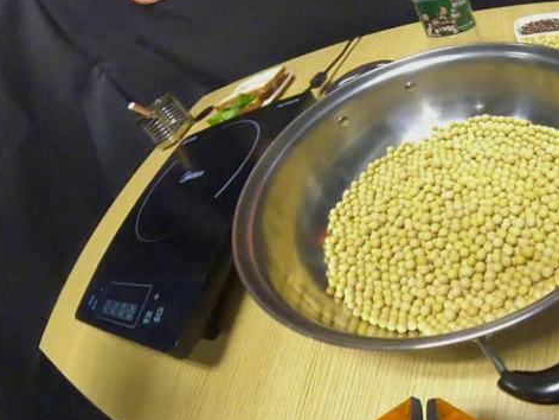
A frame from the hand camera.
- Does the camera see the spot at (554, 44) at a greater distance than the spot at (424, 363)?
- yes
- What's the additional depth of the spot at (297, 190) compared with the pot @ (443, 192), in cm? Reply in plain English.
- Depth difference is 5.0 cm.
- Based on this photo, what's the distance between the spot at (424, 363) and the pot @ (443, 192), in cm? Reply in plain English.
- I get 13.3 cm.
